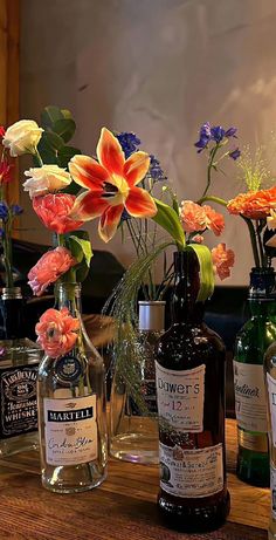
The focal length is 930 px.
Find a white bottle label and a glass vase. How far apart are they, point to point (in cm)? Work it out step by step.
White bottle label: at (70, 430), depth ≈ 112.5 cm
Glass vase: at (73, 410), depth ≈ 112.8 cm
Gap across the image ≈ 2.4 cm
Depth gap = 112.8 - 112.5 = 0.3 cm
Total distance = √(gap across the image² + depth gap²) = √(2.4² + 0.3²) = 2.4 cm
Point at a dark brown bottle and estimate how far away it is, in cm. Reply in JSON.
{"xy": [191, 410], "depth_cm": 100.8}
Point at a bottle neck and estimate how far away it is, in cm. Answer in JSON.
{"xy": [186, 289], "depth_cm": 102.8}
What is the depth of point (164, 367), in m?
1.03
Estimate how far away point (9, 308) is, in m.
1.28
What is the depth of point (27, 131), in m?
1.13
